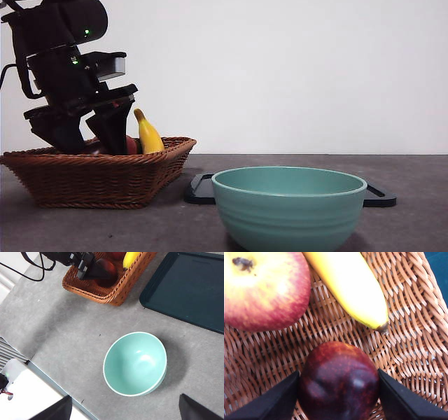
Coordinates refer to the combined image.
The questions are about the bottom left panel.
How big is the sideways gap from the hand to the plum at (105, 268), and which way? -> left by 4.7 centimetres
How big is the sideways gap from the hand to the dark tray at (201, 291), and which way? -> right by 15.3 centimetres
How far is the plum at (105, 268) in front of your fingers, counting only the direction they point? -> 40.9 centimetres
